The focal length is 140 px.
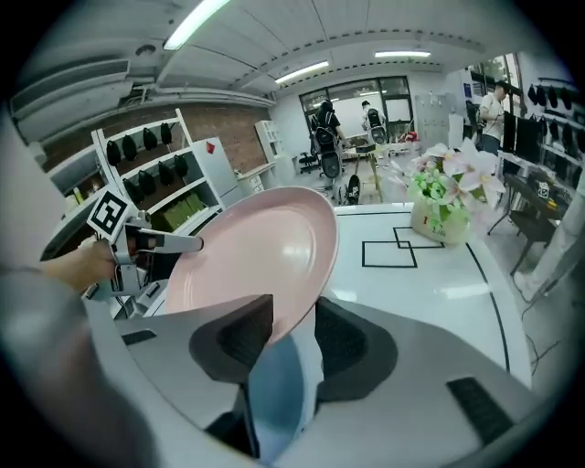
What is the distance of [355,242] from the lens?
0.28 m

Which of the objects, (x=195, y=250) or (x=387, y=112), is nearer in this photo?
(x=195, y=250)

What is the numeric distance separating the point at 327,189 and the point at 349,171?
3.937 ft

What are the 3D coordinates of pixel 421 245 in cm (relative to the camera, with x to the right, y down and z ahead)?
(24.6, 3.1, 20.9)

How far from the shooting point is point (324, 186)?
2781mm

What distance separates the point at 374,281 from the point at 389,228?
143 millimetres

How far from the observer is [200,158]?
1.52m

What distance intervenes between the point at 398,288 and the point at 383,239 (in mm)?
113

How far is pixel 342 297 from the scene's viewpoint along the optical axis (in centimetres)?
19.7

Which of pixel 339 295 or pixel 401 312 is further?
pixel 339 295

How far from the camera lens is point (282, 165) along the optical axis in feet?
12.25

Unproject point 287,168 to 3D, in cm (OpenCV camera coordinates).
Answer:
(-17.5, -174.4, 379.9)

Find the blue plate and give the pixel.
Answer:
[273, 392]

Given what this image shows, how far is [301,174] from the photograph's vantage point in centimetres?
438.8

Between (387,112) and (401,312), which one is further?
(387,112)

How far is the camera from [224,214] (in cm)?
23.1

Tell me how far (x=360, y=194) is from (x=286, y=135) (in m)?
3.81

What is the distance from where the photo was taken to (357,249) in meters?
0.26
